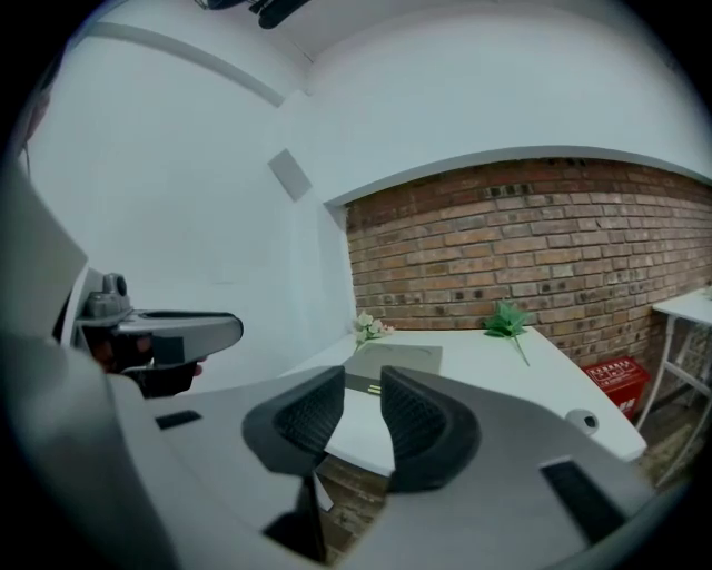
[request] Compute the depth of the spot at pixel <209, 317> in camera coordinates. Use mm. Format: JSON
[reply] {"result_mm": 101}
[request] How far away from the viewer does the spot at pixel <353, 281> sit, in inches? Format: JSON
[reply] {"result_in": 35.1}
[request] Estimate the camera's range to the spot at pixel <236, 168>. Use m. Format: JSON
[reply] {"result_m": 0.527}
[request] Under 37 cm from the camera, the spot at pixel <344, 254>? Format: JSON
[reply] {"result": false}
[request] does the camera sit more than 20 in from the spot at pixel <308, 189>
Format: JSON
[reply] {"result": true}
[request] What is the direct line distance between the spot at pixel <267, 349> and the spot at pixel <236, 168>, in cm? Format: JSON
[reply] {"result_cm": 77.0}
